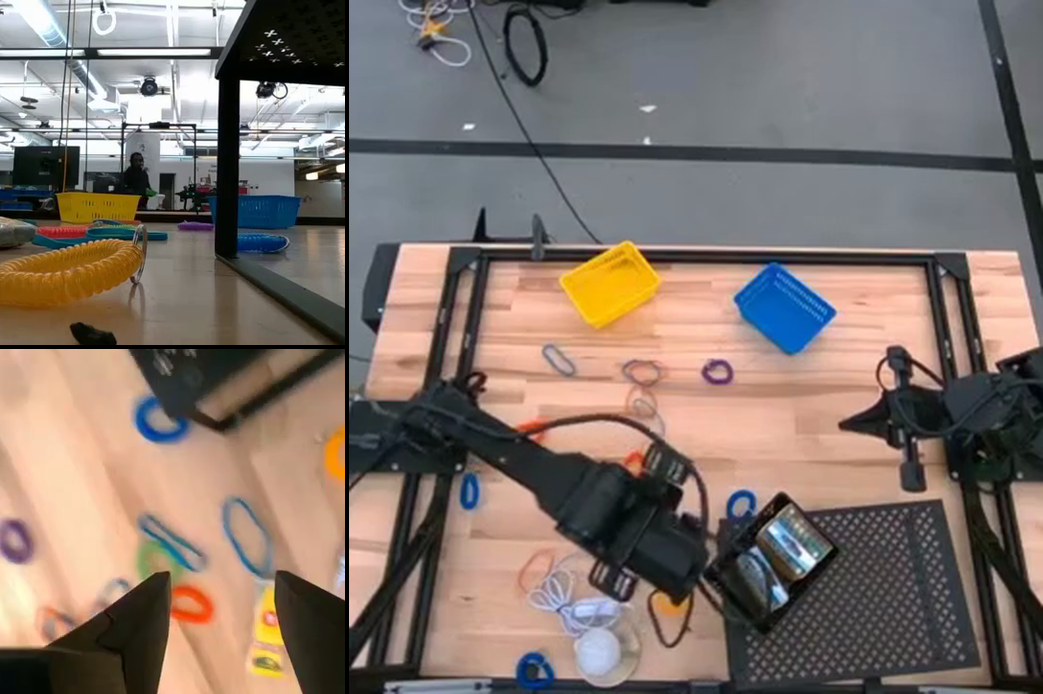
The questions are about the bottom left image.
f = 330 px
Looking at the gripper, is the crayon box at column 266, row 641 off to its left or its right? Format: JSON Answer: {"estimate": "right"}
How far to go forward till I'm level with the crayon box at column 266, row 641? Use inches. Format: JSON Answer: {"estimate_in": 6}
